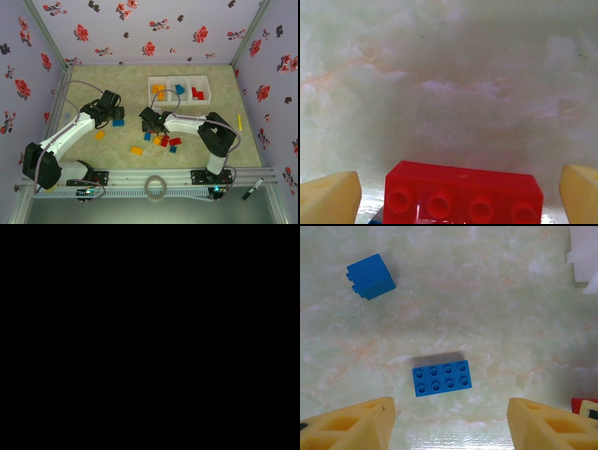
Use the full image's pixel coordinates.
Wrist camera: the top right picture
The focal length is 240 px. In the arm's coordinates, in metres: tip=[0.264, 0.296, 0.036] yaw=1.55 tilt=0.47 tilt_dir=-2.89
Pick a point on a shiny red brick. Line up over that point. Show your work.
Shiny red brick: at (462, 197)
Where the gripper would land: (462, 171)
Gap right in the image ~ 0.000 m
Gap up in the image ~ -0.009 m
Image right, in the arm's axes = (cos(yaw), sin(yaw)) = (cos(1.55), sin(1.55)) = (0.021, 1.000)
Image up, in the arm's axes = (-sin(yaw), cos(yaw)) = (-1.000, 0.021)
Move = gap right * image right + gap up * image up = 0.000 * (0.021, 1.000) + (-0.009) * (-1.000, 0.021) = (0.009, 0.000) m
New position = tip + move = (0.264, 0.296) + (0.009, 0.000) = (0.273, 0.296) m
Length of the move = sqrt(0.009**2 + 0.000**2) = 0.009 m
Already lined up (within 0.02 m)? 0.009 < 0.02, so yes
